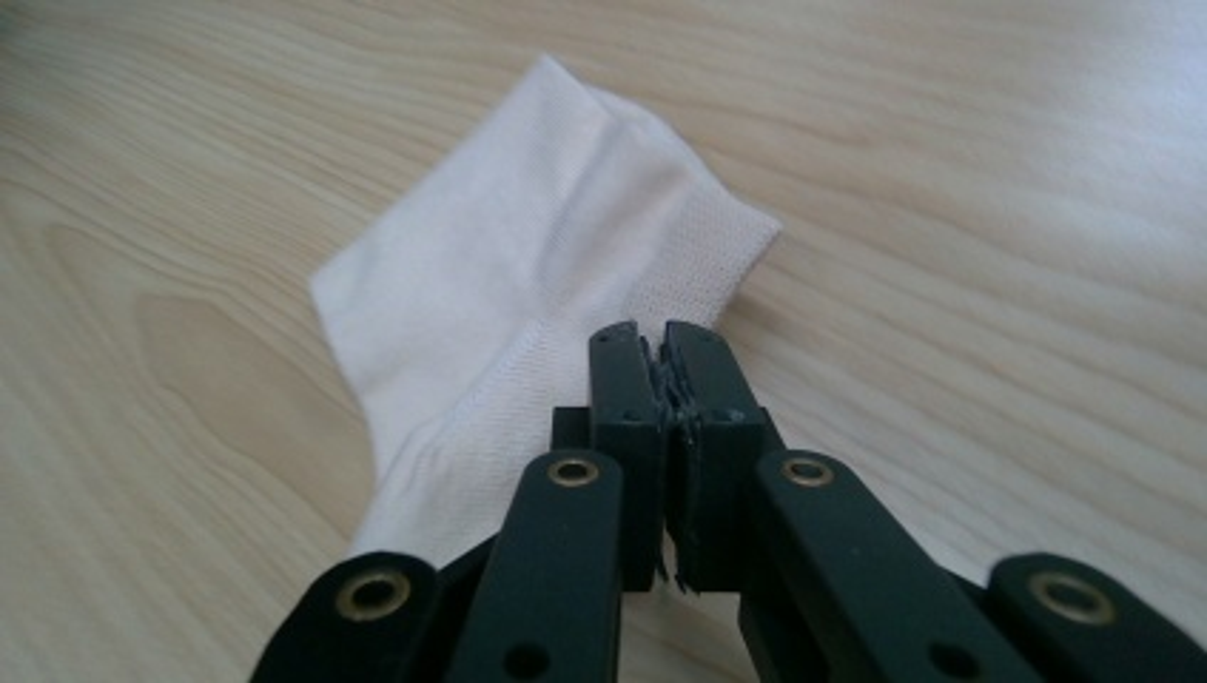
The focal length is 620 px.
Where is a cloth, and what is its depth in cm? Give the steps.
Location: (570, 231)
Opposite edges: (371, 436), (679, 137)
Apparent span = sqrt((679 - 371)^2 + (436 - 137)^2) = 429 px
Actual span: about 10.0 cm
Depth = focal length * actual span / apparent span = 620 * 10.0 / 429 = 14.5 cm
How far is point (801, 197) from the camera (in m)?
0.14
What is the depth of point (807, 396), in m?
0.12
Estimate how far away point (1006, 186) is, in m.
0.13
